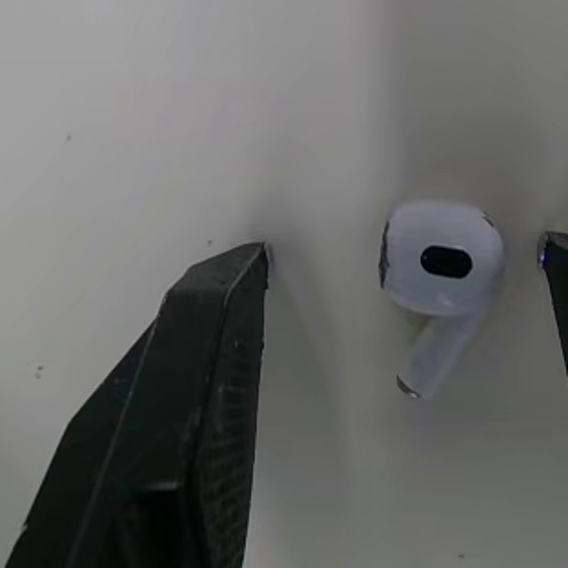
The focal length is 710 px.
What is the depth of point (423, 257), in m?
0.097
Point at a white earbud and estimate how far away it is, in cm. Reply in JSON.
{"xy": [443, 252], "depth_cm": 9.7}
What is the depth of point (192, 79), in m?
0.095
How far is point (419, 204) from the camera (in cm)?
9.8
